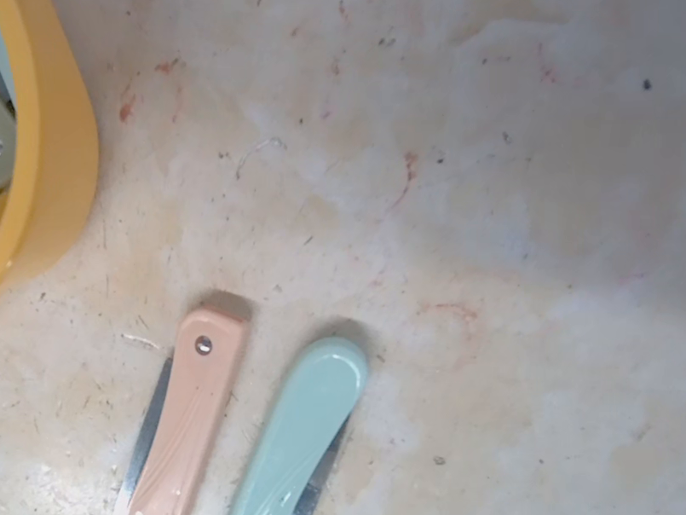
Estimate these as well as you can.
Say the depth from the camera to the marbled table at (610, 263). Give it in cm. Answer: 18.7
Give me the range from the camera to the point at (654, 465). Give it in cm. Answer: 19.0
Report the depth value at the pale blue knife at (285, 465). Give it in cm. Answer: 18.0
